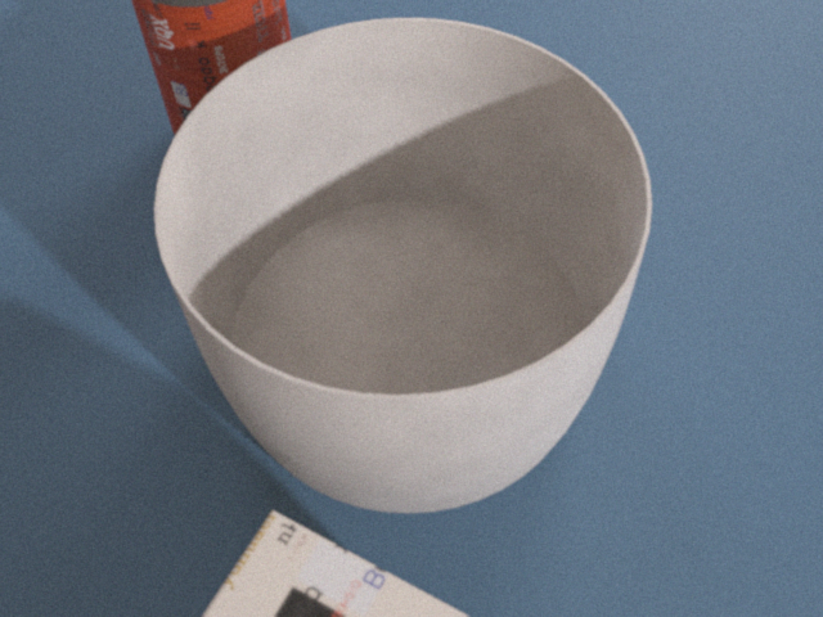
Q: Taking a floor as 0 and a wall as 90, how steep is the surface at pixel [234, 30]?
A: 90°.
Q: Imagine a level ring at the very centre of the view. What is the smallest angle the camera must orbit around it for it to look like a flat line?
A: 56°.
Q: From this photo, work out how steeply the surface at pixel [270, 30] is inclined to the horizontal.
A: 90°.
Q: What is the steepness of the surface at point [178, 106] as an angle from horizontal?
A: 89°.
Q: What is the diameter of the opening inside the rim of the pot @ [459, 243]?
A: 4.8 inches.
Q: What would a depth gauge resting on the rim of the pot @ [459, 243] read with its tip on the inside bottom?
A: 2.9 inches.
